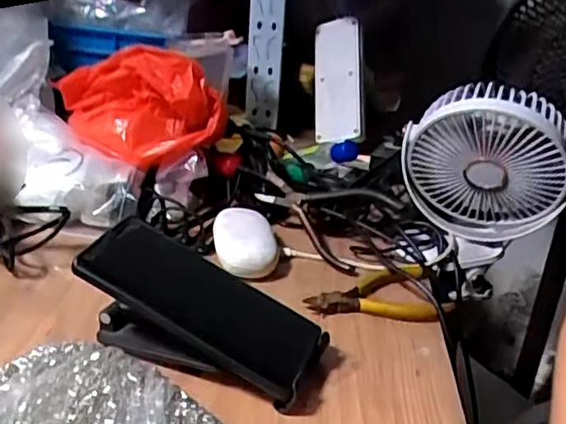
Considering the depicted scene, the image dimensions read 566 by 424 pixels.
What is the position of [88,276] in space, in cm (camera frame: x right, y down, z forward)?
(-12.5, 4.1, 39.6)

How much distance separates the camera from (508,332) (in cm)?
144.9

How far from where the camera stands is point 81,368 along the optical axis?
361 mm

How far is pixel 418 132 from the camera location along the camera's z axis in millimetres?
597

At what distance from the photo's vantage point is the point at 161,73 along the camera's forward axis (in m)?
0.63

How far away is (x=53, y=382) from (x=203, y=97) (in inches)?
13.61

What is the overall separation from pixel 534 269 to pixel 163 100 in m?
1.02

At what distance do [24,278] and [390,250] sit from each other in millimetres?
333

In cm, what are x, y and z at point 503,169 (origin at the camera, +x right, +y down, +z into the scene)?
(20.6, -4.0, 57.8)

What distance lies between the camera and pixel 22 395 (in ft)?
1.10

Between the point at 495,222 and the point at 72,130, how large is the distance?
0.46 m

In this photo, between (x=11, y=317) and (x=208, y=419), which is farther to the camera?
(x=11, y=317)

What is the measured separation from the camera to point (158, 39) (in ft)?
3.14

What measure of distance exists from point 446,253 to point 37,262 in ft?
1.23

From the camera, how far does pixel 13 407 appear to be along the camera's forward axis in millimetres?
332

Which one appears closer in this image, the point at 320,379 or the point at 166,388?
the point at 166,388

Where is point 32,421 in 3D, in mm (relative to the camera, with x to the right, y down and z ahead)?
(-134, 113, 330)

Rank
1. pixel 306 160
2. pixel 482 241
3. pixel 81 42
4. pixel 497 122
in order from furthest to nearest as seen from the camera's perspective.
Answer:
pixel 81 42
pixel 306 160
pixel 482 241
pixel 497 122

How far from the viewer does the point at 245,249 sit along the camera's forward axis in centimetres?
53.5

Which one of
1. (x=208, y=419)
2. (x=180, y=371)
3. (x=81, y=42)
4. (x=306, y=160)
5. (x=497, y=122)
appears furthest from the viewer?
(x=81, y=42)

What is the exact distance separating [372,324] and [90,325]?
21.8 centimetres

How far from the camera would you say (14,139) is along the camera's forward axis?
63.4cm

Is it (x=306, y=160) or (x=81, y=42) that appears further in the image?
(x=81, y=42)
